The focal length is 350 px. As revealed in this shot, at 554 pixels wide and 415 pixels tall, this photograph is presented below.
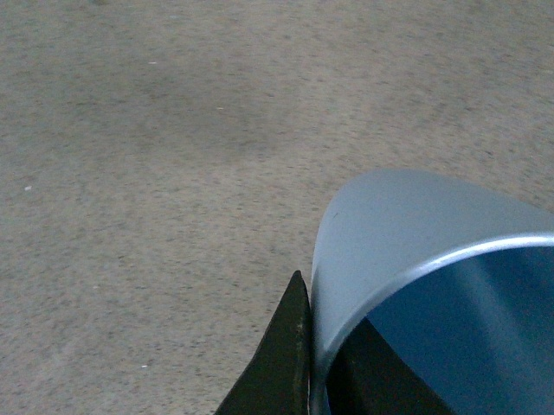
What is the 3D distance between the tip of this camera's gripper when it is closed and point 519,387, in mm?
81

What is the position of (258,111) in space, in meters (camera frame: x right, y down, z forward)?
(-0.017, -0.098, 0.334)

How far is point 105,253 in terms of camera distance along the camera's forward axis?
318 millimetres

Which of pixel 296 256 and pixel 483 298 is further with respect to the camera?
pixel 296 256

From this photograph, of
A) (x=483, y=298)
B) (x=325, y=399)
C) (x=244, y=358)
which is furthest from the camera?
(x=244, y=358)

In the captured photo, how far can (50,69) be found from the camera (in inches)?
13.45

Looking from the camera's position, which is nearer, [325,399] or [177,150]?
[325,399]

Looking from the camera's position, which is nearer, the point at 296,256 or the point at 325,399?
the point at 325,399

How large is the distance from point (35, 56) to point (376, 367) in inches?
16.73

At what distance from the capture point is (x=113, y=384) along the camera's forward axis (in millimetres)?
307

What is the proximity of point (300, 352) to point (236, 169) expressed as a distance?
0.272 m

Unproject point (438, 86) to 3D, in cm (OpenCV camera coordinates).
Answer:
(15.9, -12.4, 33.6)

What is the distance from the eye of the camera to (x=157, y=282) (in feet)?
1.035

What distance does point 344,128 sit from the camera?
331 mm

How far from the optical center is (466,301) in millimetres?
139

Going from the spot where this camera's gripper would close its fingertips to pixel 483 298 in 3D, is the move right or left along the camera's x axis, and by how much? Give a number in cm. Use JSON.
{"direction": "right", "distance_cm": 7.2}

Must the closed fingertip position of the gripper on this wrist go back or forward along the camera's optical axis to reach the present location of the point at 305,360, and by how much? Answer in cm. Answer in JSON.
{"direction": "back", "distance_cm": 3.5}

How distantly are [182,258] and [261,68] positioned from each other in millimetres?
199

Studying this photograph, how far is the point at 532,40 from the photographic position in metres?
0.341

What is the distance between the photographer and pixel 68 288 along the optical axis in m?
0.315

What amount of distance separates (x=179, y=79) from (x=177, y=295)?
0.684 feet

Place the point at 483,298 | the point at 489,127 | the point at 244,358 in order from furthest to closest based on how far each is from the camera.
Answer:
the point at 489,127, the point at 244,358, the point at 483,298

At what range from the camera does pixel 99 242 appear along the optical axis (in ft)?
1.048

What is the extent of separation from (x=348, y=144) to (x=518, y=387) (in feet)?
0.816

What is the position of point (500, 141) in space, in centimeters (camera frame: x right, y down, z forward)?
(21.6, -6.9, 32.9)

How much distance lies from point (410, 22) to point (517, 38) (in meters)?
0.107

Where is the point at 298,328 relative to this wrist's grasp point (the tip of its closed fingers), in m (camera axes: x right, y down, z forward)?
(-0.004, 0.003, -0.029)
